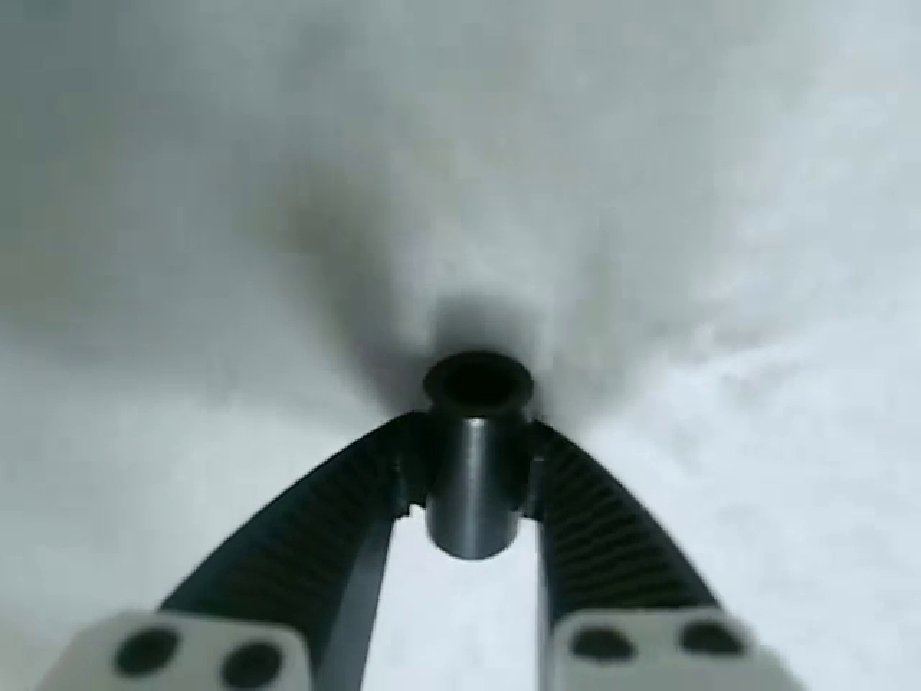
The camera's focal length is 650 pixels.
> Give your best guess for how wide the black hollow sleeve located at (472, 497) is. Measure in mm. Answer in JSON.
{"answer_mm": 18}
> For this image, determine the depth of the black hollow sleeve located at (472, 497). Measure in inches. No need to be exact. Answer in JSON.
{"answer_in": 5}
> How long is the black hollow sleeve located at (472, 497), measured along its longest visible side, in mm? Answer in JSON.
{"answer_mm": 41}
